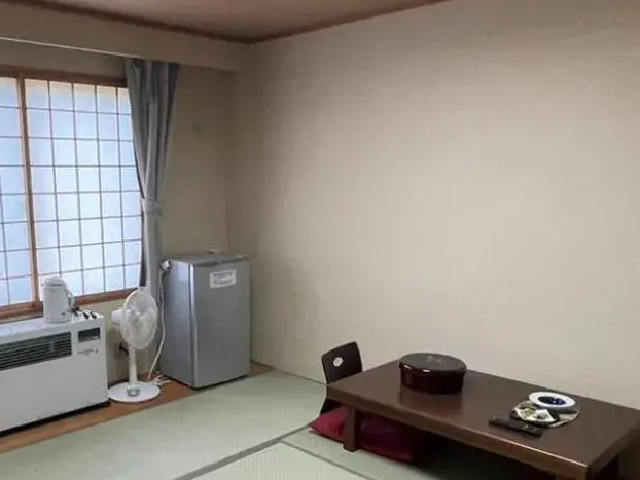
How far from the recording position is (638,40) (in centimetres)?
318

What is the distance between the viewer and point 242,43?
4.82 m

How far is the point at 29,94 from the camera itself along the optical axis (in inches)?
150

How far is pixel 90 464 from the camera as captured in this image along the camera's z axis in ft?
9.92

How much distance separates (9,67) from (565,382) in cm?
373

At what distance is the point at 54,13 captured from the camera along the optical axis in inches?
138

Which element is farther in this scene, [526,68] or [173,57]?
[173,57]

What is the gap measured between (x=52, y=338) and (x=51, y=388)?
0.32 m

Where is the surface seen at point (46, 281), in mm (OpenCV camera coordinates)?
(-1783, 270, 3689)

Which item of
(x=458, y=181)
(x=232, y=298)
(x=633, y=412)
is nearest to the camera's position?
(x=633, y=412)

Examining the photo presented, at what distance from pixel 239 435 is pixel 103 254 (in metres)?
1.77

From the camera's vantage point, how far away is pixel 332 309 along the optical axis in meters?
4.49

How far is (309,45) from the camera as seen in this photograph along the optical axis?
4.50m

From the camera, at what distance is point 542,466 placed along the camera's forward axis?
2705 mm

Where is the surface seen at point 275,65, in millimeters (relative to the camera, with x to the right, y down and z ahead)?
(-389, -1275, 4722)

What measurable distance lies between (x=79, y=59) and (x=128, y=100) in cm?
46

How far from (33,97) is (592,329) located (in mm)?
3562

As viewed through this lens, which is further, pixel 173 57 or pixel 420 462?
pixel 173 57

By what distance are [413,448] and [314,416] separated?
0.80 meters

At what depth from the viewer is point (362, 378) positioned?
3.52 m

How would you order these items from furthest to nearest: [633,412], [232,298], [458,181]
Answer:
[232,298] → [458,181] → [633,412]

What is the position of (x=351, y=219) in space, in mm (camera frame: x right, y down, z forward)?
(168, -115, 4333)

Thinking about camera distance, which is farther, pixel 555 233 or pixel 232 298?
pixel 232 298
